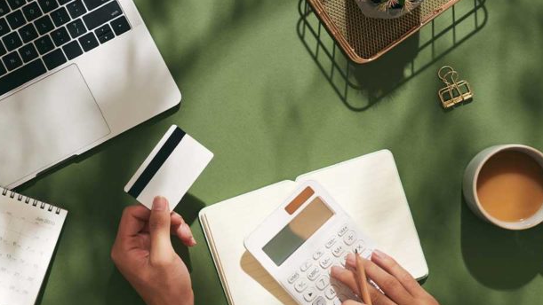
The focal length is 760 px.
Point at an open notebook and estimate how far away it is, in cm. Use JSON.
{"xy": [350, 191], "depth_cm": 80.3}
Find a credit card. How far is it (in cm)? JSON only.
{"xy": [169, 168], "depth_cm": 77.8}
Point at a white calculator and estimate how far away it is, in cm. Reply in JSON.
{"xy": [309, 252], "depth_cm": 78.9}
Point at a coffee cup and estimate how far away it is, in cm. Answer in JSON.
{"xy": [514, 188], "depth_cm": 77.6}
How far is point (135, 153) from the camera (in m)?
0.803
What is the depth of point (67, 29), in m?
0.776
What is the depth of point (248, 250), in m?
0.788
